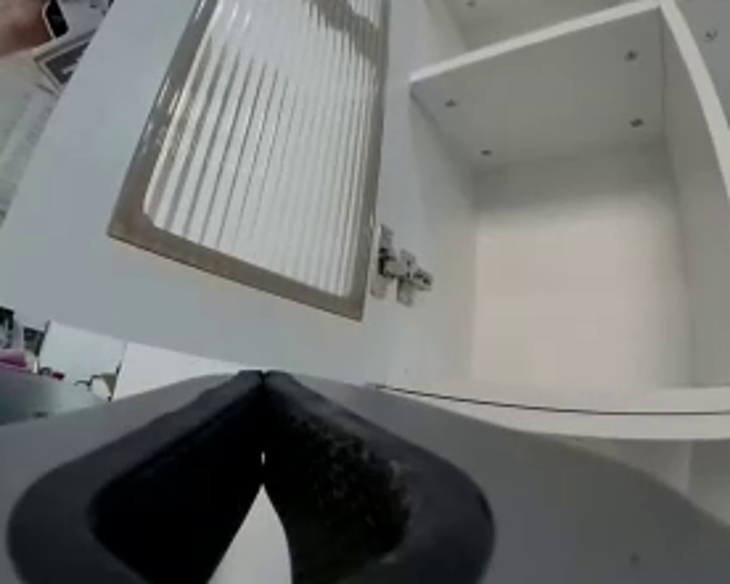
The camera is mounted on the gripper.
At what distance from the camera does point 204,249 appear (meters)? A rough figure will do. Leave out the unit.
0.21
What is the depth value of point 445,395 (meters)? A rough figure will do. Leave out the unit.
0.32
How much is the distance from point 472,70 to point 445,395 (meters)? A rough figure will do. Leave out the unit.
0.31
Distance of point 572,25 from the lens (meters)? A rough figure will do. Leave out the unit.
0.31
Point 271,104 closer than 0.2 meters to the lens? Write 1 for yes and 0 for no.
0
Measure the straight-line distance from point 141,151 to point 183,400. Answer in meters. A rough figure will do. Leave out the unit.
0.15
